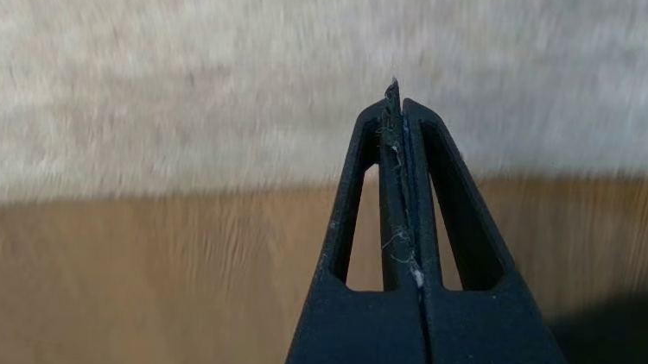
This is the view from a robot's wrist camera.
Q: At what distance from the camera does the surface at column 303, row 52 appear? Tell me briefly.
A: 17.9 inches or so.
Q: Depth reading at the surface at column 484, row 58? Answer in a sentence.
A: Its depth is about 17.4 inches.
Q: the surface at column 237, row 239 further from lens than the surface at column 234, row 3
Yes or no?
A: Yes.
